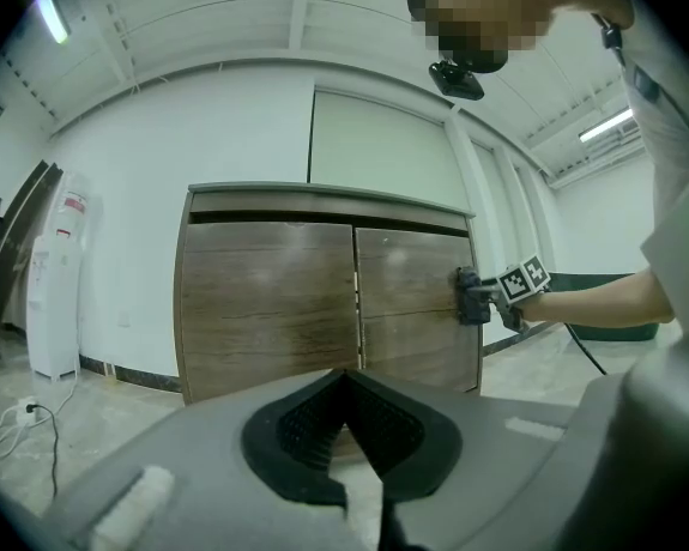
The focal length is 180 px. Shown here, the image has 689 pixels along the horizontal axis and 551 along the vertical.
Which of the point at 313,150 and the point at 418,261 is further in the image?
the point at 313,150

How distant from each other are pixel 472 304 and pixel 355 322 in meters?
0.316

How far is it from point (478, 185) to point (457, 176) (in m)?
0.225

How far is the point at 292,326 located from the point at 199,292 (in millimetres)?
195

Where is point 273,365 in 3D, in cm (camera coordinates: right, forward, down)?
(-13.5, 30.6, 17.3)

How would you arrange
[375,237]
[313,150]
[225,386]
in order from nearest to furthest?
[225,386] < [375,237] < [313,150]

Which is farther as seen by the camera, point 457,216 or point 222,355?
point 457,216

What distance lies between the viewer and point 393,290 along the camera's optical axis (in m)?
0.392

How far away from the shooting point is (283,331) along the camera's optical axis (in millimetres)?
321

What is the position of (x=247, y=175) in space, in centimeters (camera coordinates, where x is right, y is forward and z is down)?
(-54.0, 86.8, -57.0)

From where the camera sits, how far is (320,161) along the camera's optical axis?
44.61 inches

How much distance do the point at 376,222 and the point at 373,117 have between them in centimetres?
163.6

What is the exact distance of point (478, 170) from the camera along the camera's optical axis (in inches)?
56.96

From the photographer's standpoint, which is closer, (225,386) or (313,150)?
(225,386)

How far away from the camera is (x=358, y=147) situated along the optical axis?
48.75 inches

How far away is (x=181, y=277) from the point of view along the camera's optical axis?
0.921 ft

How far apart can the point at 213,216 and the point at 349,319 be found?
35.8cm

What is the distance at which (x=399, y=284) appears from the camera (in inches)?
15.68

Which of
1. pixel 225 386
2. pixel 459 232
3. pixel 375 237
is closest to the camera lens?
pixel 225 386

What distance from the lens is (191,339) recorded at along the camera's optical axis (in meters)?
0.268

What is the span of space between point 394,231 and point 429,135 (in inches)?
74.73

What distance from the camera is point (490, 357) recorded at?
110.8 cm

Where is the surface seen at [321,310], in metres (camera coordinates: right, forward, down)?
(-0.045, 0.347, 0.070)
